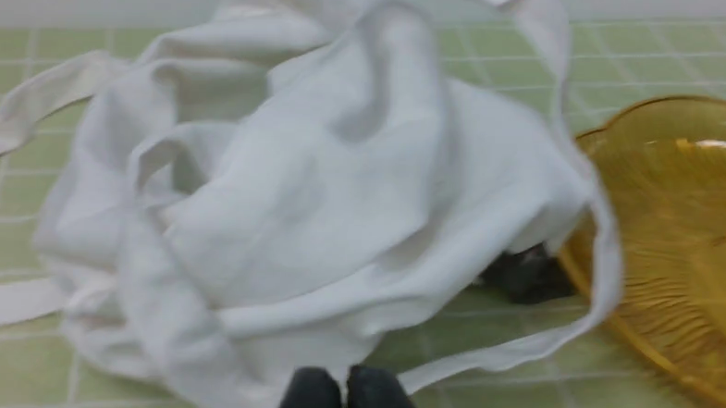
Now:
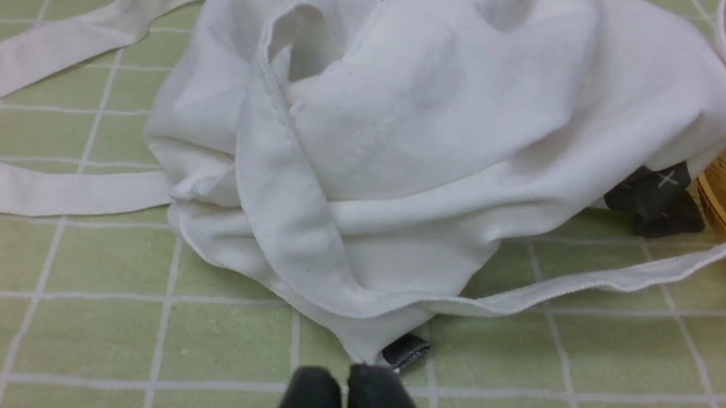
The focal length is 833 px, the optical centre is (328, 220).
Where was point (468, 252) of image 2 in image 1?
[354, 342]
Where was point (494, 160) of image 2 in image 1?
[363, 263]
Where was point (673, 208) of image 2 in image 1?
[545, 275]
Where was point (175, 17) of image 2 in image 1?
[59, 116]
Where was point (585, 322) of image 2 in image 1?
[469, 395]
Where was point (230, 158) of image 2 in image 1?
[116, 274]
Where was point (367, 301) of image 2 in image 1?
[263, 397]
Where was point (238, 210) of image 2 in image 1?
[127, 324]
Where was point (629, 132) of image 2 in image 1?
[485, 225]
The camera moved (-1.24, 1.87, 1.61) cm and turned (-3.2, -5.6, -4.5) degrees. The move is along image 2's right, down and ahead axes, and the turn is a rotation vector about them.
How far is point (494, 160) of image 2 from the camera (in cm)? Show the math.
Same point in image 1: (363, 263)
Lens distortion: small
Without the rotation = (363, 263) rotated by (3.2, 5.6, 4.5) degrees = (443, 222)
Parallax in y = 222 - 160 = 62 px
Pixels from centre = 222 - 220 = 2 px
Depth = (focal length * move down - pixels from centre * move ahead) / parallax = (833 * 1.87 - 2 * 1.61) / 62 = (1557.71 - 3.22) / 62 = 1554.49 / 62 = 25.1 cm
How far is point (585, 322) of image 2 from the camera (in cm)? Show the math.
Same point in image 1: (469, 395)
Lens distortion: small
Without the rotation = (469, 395) rotated by (3.2, 5.6, 4.5) degrees = (540, 364)
Parallax in x = 540 - 585 = -45 px
Pixels from centre = 540 - 328 = 212 px
Depth = (focal length * move right - pixels from centre * move ahead) / parallax = (833 * (-1.24) - 212 * 1.61) / (-45) = (-1032.92 - 341.32) / (-45) = -1374.24 / (-45) = 30.5 cm
